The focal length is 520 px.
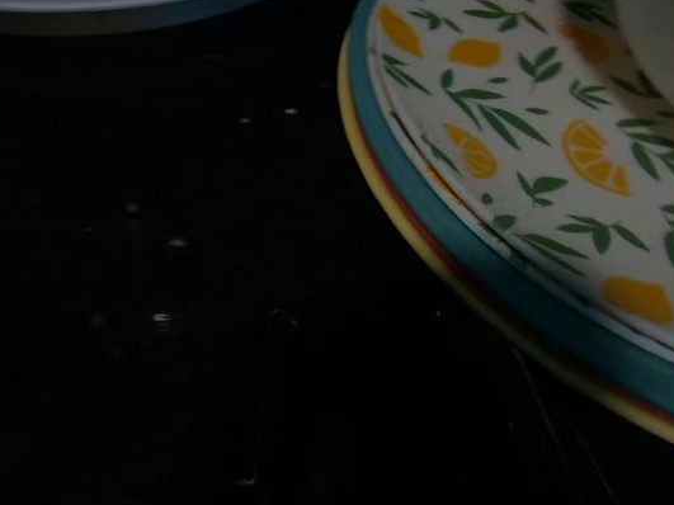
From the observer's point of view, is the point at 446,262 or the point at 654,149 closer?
the point at 446,262

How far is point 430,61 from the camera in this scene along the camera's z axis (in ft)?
0.469

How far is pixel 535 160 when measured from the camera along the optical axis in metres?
0.127

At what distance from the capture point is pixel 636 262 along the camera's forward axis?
4.36 inches

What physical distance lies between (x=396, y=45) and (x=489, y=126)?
0.033m

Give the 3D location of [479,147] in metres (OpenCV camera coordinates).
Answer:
(0.034, -0.026, 0.126)

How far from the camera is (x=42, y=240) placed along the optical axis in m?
0.124

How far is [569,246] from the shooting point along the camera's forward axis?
110 mm

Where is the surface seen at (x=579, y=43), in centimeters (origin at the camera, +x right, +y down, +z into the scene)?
(7.3, -6.3, 15.6)

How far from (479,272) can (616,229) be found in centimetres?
4.4

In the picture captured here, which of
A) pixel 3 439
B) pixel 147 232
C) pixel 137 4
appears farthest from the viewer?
pixel 137 4

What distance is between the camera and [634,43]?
142 millimetres

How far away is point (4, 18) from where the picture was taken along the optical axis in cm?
16.2

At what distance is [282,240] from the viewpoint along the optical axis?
128 mm

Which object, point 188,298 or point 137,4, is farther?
point 137,4

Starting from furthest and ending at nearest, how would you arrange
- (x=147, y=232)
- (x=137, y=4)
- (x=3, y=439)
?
(x=137, y=4) > (x=147, y=232) > (x=3, y=439)

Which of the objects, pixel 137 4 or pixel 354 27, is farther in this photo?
pixel 137 4

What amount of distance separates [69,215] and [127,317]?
34 mm

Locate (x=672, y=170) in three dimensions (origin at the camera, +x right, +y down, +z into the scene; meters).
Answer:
(0.086, -0.021, 0.133)

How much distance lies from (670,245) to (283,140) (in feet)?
0.338

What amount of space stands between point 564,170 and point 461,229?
0.149 feet

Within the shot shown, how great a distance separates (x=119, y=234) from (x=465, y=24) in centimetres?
11.5

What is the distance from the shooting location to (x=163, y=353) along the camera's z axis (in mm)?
111
